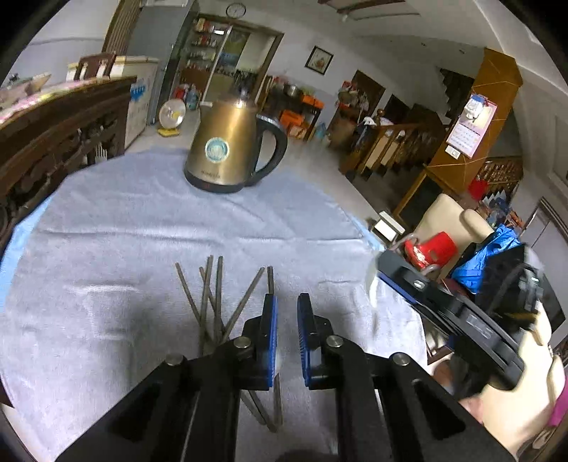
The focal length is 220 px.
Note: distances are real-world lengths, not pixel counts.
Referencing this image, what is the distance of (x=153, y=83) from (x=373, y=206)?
120.95 inches

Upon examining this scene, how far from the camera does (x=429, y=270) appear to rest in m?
1.284

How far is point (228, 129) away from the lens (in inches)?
15.26

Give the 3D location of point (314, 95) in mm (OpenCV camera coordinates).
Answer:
(660, -3183, 3868)

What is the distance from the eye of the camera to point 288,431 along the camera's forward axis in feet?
0.602

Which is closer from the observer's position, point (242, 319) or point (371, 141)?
point (242, 319)

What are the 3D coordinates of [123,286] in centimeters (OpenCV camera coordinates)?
(-21.6, 5.7, 23.2)

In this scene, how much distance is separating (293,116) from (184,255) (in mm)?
4181

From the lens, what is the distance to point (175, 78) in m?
2.276

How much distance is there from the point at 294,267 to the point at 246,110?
1.082 ft

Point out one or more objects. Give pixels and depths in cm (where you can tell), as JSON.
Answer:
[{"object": "held spoon", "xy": [372, 284]}, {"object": "brass-coloured electric kettle", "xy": [227, 149], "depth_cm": 40.7}, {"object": "grey-blue cloth", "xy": [142, 231], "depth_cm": 30.9}]

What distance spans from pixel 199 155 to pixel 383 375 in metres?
0.476

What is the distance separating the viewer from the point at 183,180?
0.453 m

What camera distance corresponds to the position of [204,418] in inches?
1.66

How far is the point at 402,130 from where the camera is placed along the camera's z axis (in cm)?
267.9

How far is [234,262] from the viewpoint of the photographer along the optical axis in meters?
0.346

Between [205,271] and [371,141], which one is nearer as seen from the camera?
[205,271]
